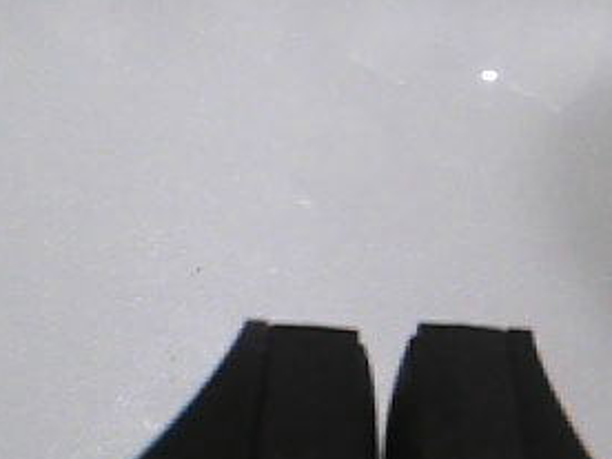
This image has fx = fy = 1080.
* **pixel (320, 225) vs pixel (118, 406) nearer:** pixel (118, 406)
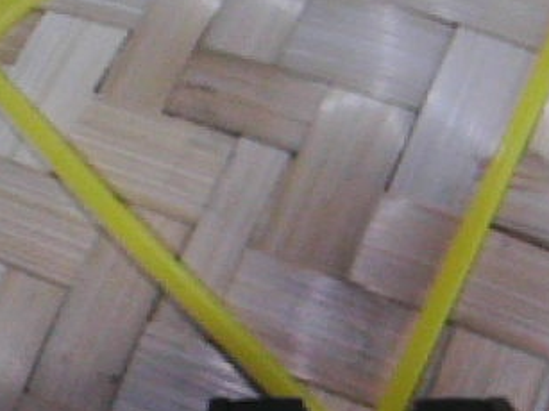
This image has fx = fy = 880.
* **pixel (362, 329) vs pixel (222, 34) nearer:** pixel (362, 329)
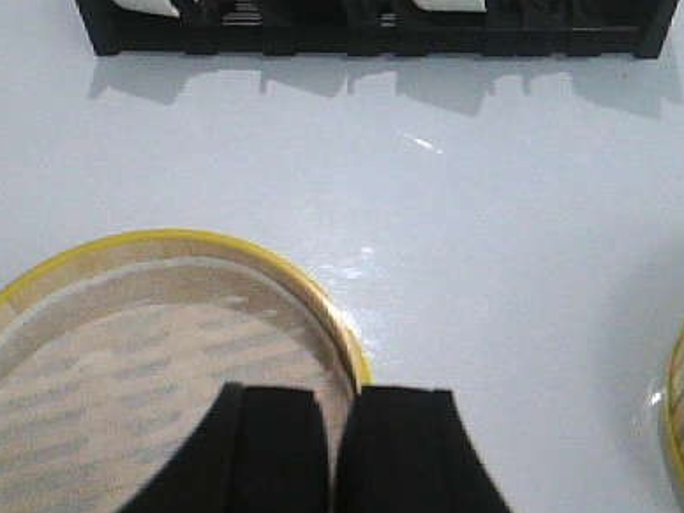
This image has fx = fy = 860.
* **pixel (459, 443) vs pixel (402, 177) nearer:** pixel (459, 443)
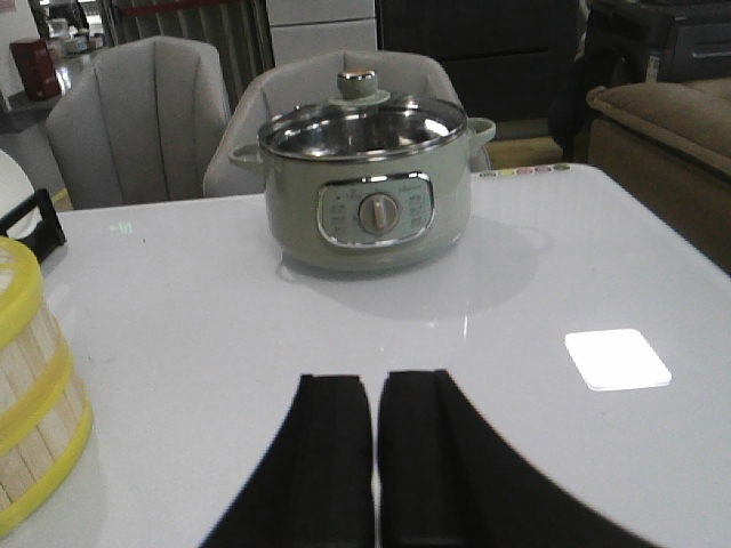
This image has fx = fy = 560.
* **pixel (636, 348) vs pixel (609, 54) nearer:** pixel (636, 348)
